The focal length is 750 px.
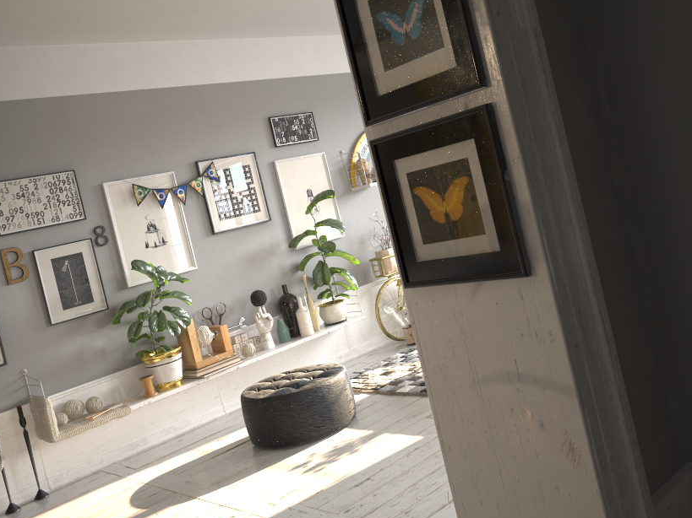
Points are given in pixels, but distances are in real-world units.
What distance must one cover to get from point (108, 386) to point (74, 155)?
1.68 metres

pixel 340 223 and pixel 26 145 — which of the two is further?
pixel 340 223

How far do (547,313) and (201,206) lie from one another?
4.82m

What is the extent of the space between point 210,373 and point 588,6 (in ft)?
14.4

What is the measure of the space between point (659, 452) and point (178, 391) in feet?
13.7

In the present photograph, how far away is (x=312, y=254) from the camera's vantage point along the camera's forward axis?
652cm

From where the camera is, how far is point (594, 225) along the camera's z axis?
66.6 inches

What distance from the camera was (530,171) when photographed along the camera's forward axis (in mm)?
1476

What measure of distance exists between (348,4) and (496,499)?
1190 mm

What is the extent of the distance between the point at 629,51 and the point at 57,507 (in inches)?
172

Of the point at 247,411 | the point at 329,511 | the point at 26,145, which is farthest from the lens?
the point at 26,145

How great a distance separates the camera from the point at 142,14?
514cm

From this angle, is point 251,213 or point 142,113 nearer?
point 142,113

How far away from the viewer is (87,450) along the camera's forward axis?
531 cm

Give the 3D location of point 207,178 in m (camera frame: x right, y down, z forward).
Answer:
(-1.12, -0.66, 6.07)

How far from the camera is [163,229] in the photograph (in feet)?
19.0

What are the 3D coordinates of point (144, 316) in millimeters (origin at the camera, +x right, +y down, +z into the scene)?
(-1487, 422, 5599)

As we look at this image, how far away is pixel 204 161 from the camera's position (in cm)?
606

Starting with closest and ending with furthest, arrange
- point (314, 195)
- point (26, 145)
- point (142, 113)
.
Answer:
point (26, 145) → point (142, 113) → point (314, 195)

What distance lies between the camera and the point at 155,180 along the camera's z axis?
5.77 meters

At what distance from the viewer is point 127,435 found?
5.49m

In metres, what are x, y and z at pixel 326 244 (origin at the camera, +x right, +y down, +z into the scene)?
(-0.17, -0.13, 6.43)

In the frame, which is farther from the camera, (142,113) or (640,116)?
(142,113)
